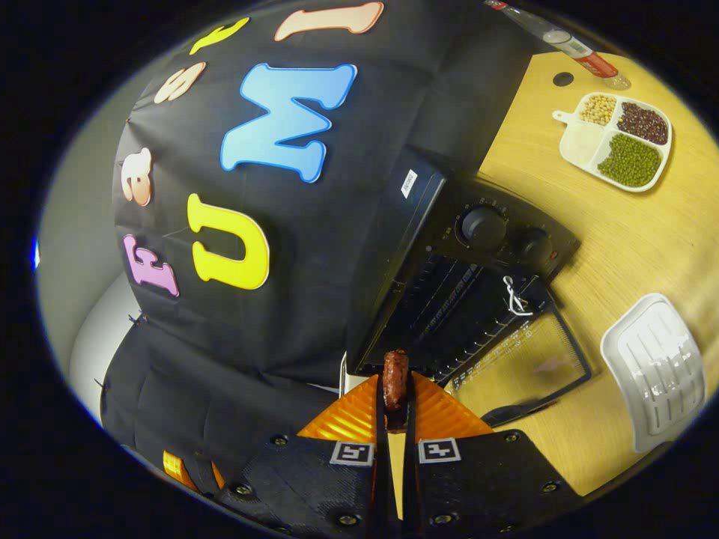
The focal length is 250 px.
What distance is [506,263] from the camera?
0.664 ft

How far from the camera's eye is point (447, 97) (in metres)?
0.32

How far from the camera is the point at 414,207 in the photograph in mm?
197

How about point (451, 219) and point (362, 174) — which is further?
point (362, 174)

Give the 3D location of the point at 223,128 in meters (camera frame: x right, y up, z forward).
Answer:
(-0.349, 0.387, 0.418)

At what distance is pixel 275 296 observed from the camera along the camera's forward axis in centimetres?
73.1

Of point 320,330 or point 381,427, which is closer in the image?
point 381,427

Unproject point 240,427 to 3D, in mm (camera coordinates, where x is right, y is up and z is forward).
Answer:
(-704, -961, 924)

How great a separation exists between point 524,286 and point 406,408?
211 mm

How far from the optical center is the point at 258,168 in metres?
0.50

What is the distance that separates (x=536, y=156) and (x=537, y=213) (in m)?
0.19

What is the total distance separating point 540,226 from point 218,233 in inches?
28.92

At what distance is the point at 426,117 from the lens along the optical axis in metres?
0.36

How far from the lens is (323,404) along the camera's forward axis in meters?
0.82

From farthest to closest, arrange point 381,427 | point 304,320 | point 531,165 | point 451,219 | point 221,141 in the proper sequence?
point 304,320 > point 221,141 > point 531,165 > point 451,219 > point 381,427

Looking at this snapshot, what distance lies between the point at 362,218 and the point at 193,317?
85.8 centimetres

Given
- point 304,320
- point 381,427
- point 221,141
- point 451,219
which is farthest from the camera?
point 304,320

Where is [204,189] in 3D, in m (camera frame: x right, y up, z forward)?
(-0.428, 0.244, 0.515)

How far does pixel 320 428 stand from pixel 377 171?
1.685 feet

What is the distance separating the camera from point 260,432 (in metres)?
0.91

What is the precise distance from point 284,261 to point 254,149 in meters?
0.35

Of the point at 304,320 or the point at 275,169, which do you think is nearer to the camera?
the point at 275,169

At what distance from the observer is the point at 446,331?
0.40 meters
